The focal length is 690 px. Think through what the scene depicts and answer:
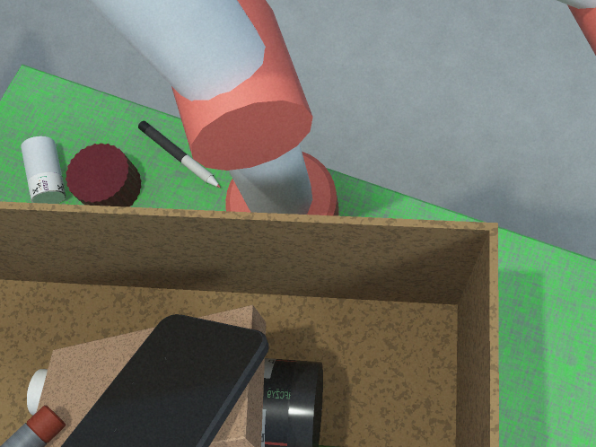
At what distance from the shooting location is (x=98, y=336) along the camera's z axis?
521 millimetres

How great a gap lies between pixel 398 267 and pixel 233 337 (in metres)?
0.11

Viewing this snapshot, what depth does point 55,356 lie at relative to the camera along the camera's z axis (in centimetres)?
43.1

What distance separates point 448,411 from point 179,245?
21.7 centimetres

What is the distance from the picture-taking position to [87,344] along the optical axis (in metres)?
0.43

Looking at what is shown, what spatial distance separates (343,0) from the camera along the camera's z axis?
1684 mm

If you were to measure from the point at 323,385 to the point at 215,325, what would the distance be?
13.1 cm

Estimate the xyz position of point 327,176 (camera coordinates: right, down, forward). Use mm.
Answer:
(21, -34, 508)

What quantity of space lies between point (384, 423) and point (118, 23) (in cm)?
32.5

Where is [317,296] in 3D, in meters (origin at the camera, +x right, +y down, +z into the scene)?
(0.014, 0.054, 0.509)

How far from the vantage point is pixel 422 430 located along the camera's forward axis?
47.1cm

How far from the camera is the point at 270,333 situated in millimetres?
506

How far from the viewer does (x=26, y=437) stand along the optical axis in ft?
1.23

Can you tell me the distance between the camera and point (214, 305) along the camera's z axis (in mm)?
518

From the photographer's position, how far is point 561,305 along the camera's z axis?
19.29 inches

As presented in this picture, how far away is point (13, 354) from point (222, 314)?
0.21 meters

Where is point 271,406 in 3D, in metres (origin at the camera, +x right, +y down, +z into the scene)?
(-0.016, 0.109, 0.416)
